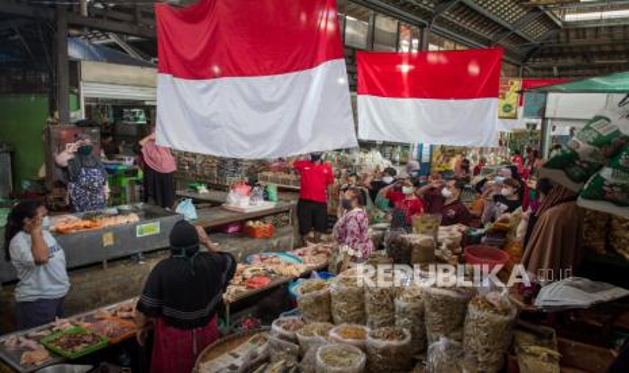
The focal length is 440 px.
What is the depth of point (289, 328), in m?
3.214
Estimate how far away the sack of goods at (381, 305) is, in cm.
294.1
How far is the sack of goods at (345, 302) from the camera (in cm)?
309.6
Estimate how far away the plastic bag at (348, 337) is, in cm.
288.9
